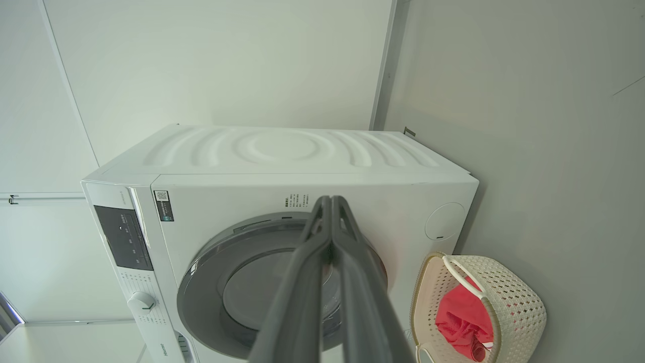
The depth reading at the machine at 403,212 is 51.4 cm.
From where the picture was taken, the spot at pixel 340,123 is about 99.2 cm away.
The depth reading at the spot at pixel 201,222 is 47.9 cm.
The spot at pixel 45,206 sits 96.1 cm from the camera.
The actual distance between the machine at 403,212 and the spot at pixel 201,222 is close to 40.5 cm.
